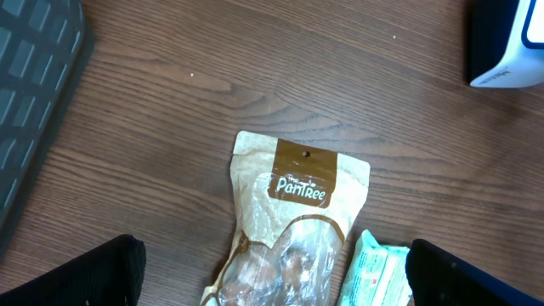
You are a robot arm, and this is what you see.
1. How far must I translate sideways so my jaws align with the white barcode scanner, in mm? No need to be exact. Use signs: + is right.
242
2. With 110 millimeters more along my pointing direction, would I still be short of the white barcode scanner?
yes
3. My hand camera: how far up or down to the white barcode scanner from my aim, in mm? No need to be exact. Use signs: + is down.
-28
